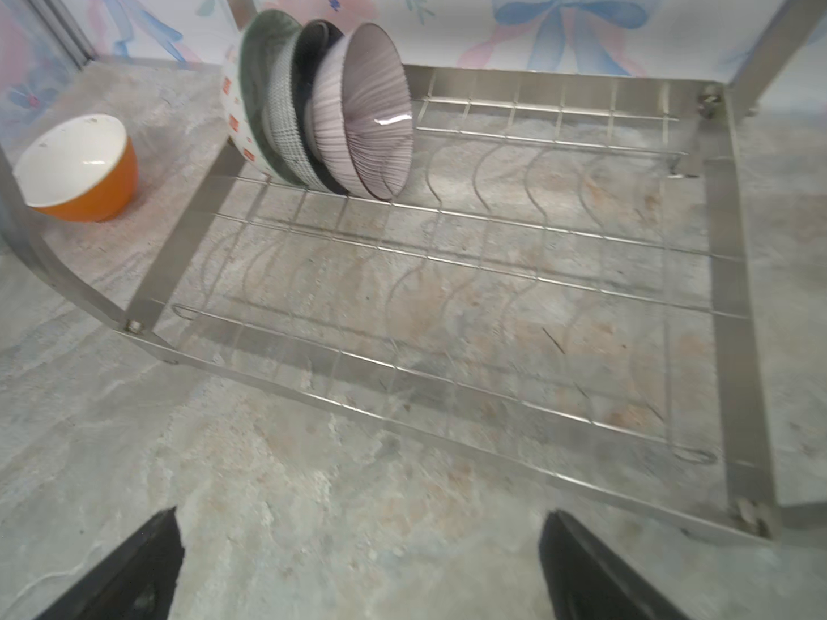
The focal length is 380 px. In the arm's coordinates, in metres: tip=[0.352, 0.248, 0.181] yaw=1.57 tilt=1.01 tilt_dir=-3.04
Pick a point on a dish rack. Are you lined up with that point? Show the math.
Dish rack: at (514, 315)
Going straight down, the gripper lands at: (400, 543)
Gap right in the image ~ 0.095 m
Gap up in the image ~ 0.141 m
Image right, in the arm's axes = (cos(yaw), sin(yaw)) = (cos(1.57), sin(1.57)) = (0.001, 1.000)
Image up, in the arm's axes = (-sin(yaw), cos(yaw)) = (-1.000, 0.001)
Move = gap right * image right + gap up * image up = 0.095 * (0.001, 1.000) + 0.141 * (-1.000, 0.001) = (-0.141, 0.095) m
Goal = tip + move = (0.352, 0.248) + (-0.141, 0.095) = (0.211, 0.343) m
Length of the move = sqrt((-0.141)**2 + 0.095**2) = 0.170 m
Lined up (within 0.02 m)? 0.170 >= 0.02, so no
